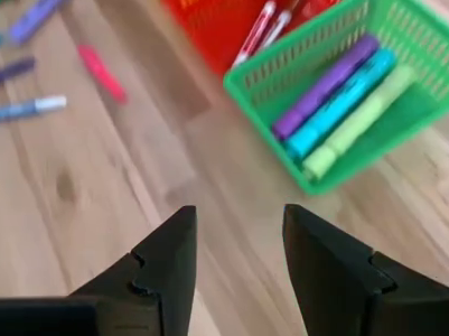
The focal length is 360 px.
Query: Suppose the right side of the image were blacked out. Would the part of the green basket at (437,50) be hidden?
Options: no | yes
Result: yes
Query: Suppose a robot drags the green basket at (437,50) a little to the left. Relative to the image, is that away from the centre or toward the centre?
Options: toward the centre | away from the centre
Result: toward the centre
